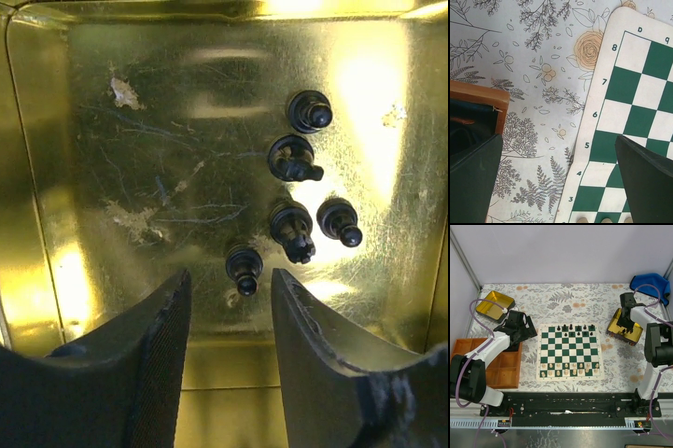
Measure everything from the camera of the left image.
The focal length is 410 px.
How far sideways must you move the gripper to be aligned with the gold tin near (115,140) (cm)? Looks like 4.5 centimetres left.
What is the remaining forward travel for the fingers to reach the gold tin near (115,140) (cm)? About 4.2 centimetres.
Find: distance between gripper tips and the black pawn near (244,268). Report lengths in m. I'd put it at 0.017 metres.
